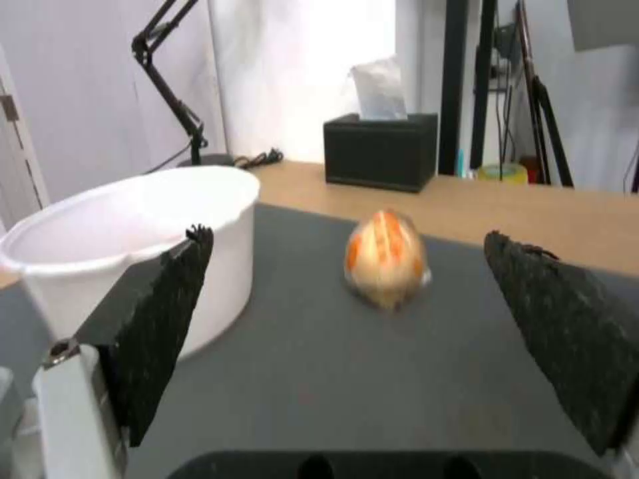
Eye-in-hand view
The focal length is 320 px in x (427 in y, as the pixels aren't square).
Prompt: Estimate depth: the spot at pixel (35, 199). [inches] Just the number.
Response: 33.3

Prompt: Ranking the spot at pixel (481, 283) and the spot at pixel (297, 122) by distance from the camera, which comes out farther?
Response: spot at pixel (297, 122)

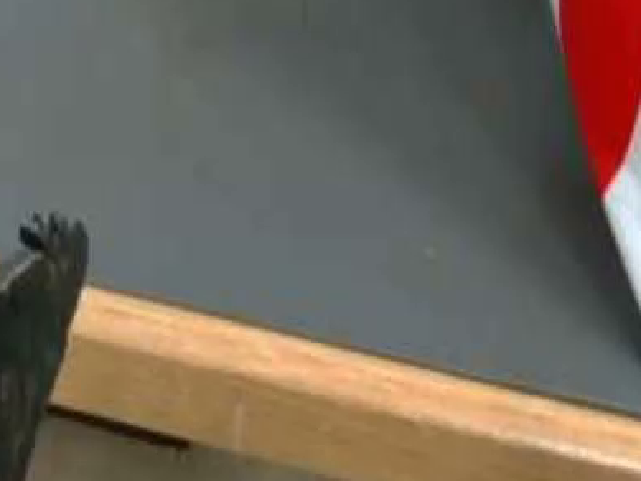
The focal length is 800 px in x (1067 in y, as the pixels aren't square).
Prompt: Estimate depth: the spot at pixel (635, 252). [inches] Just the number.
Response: 8.6

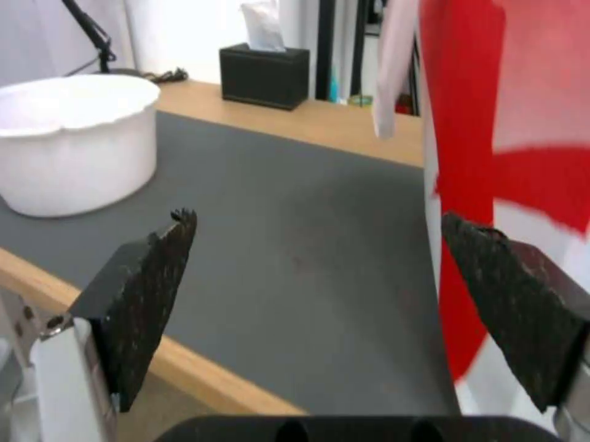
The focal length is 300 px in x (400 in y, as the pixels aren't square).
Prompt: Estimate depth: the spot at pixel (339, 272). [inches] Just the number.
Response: 13.2

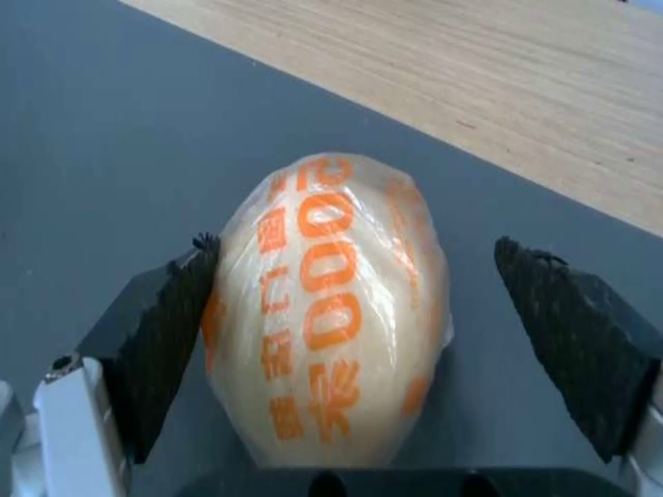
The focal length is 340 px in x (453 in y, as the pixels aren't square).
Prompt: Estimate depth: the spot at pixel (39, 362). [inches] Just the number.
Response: 5.0

